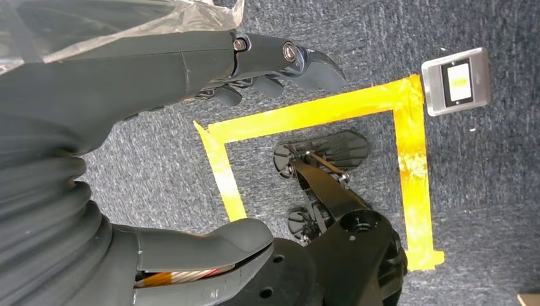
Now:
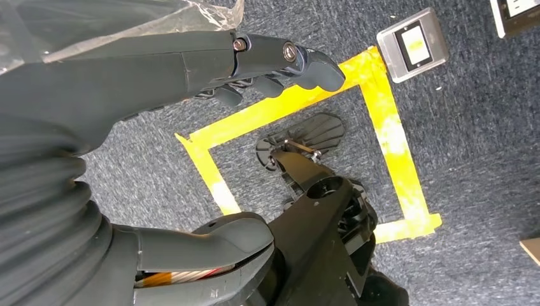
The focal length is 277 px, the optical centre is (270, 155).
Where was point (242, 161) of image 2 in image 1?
[256, 162]
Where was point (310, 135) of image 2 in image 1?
[332, 150]
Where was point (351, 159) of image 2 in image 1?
[368, 181]
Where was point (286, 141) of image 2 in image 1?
[307, 152]
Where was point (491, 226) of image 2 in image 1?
[492, 274]
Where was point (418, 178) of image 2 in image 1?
[431, 214]
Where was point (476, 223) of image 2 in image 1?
[478, 268]
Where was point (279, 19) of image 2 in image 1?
[326, 28]
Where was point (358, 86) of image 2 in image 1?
[391, 111]
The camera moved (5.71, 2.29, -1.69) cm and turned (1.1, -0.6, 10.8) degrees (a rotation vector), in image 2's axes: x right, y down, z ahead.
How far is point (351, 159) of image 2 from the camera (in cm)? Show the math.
In image 1: (368, 181)
Lens distortion: small
Corrected for the turn = (368, 181) rotated by (-1.1, 0.6, -10.8) degrees = (375, 167)
Parallax in x = 375 − 351 = 24 px
Pixels from centre = 375 − 270 = 105 px
Depth = (focal length × move right − pixels from centre × move ahead) / parallax = (277 × 5.71 − 105 × (-1.69)) / 24 = (1581.67 − (-177.45)) / 24 = 1759.12 / 24 = 73.3 cm
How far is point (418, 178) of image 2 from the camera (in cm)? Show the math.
In image 1: (431, 214)
Lens distortion: small
Corrected for the turn = (431, 214) rotated by (-1.1, 0.6, -10.8) degrees = (444, 188)
Parallax in x = 444 − 418 = 26 px
Pixels from centre = 444 − 270 = 174 px
Depth = (focal length × move right − pixels from centre × move ahead) / parallax = (277 × 5.71 − 174 × (-1.69)) / 26 = (1581.67 − (-294.06)) / 26 = 1875.73 / 26 = 72.1 cm
